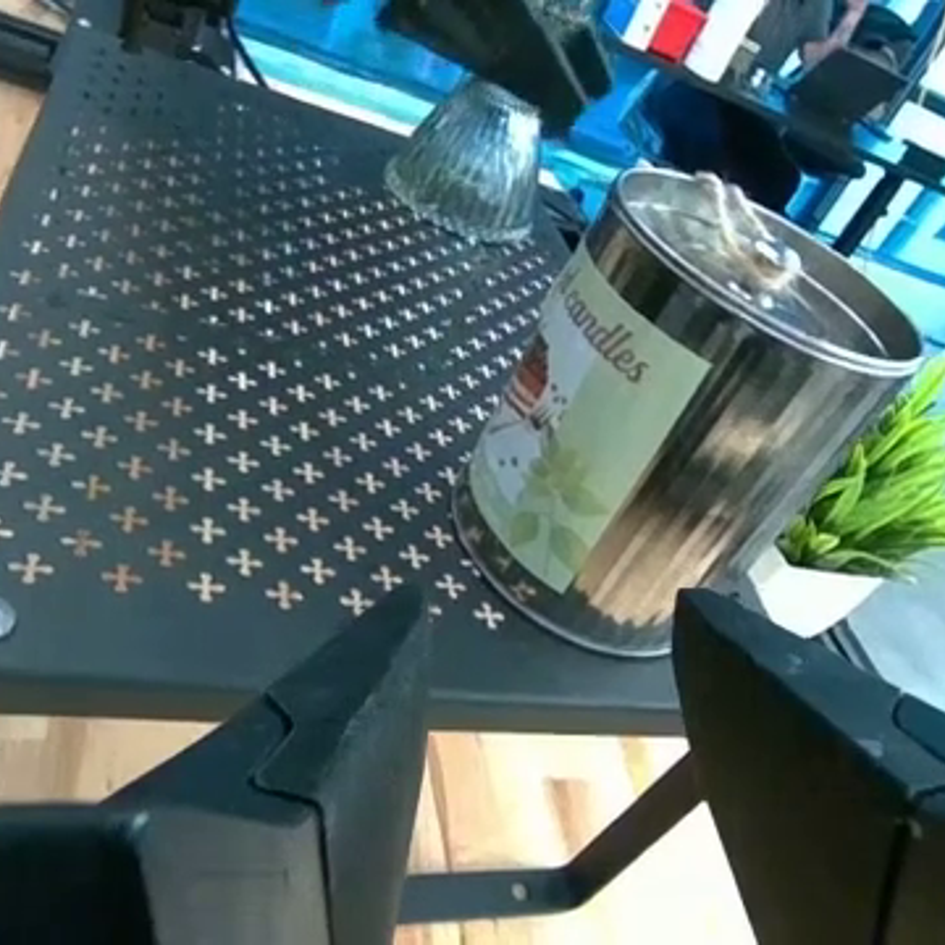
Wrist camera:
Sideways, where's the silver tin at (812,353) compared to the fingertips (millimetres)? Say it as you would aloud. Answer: forty-nine millimetres to the right
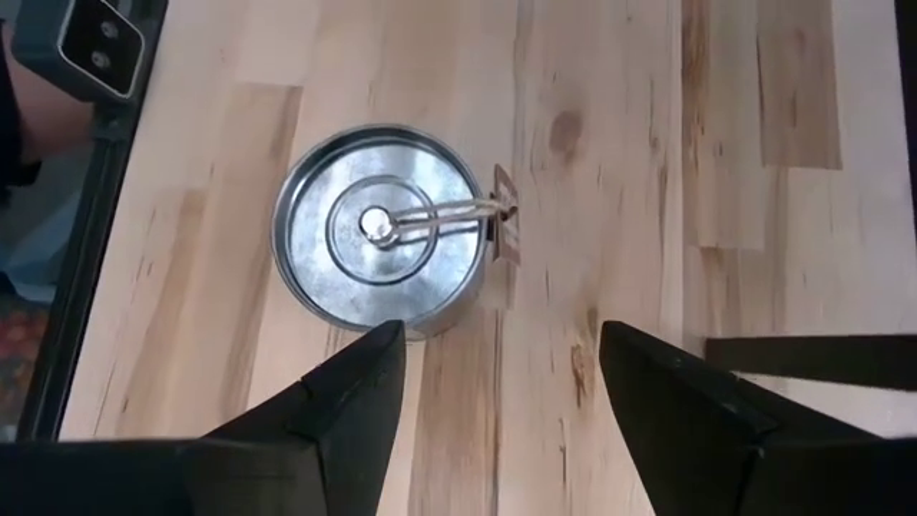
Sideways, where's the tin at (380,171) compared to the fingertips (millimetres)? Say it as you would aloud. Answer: forty-two millimetres to the left
